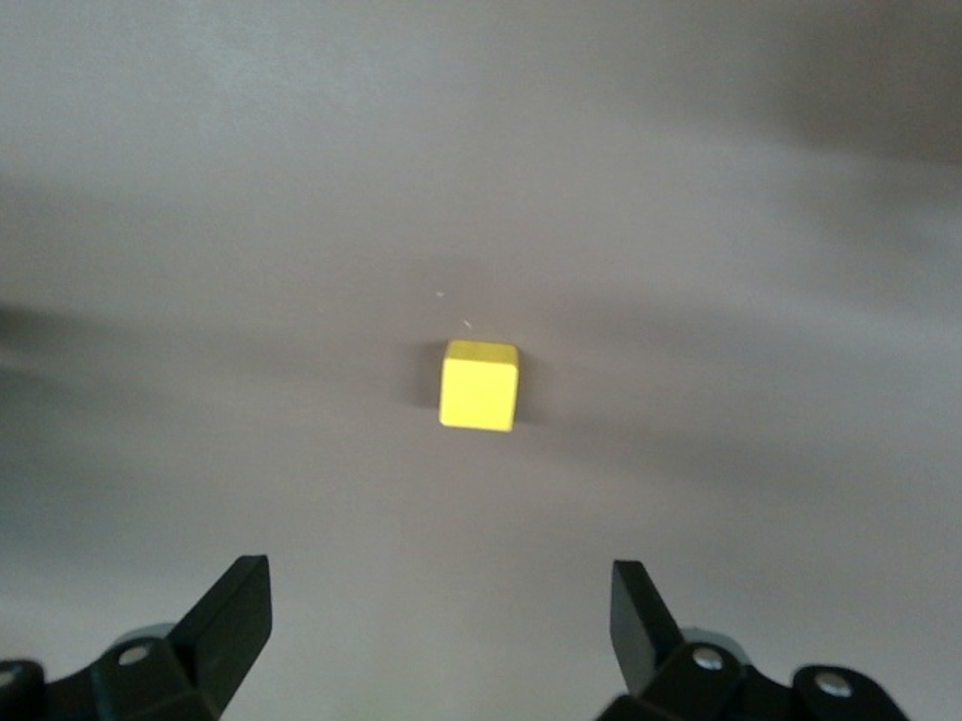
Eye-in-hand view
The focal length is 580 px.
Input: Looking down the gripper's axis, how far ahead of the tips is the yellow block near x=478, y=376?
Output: 235 mm
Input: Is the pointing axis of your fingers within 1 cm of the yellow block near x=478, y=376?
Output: No
